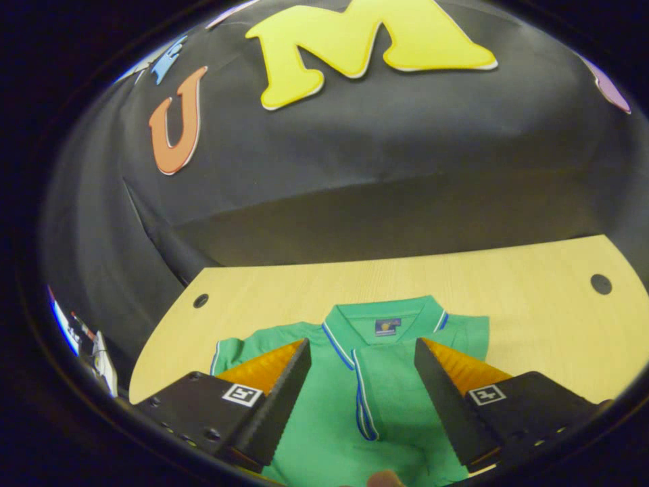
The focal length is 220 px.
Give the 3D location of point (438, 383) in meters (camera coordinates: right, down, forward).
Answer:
(0.055, 0.082, 0.078)

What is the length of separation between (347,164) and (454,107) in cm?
17.0

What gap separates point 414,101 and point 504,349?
35.7cm

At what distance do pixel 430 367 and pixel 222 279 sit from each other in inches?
20.53

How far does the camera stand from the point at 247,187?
369 millimetres

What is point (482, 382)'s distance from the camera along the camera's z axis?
61 mm

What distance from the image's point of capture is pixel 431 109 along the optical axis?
19.1 cm

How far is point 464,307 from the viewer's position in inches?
9.26

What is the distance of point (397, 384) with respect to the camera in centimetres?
17.0

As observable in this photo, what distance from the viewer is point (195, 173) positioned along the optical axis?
39.4cm

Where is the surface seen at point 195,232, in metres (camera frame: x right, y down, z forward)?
(-0.354, -0.036, 0.511)

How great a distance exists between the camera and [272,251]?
1.542 feet

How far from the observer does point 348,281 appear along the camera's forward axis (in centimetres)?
37.0

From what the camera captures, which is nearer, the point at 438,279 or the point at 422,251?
the point at 438,279

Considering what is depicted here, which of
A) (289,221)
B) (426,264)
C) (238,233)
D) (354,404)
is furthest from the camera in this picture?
(238,233)

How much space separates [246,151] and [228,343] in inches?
14.26

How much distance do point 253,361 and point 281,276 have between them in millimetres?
341

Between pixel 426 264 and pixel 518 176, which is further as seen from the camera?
pixel 426 264

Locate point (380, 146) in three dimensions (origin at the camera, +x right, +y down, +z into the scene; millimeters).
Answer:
(67, -143, 248)

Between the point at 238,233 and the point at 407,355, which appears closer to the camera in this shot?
the point at 407,355

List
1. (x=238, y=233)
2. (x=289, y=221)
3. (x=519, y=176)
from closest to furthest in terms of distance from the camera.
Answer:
1. (x=519, y=176)
2. (x=289, y=221)
3. (x=238, y=233)

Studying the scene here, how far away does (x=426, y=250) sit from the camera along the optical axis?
350mm

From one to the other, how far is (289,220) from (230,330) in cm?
24.8
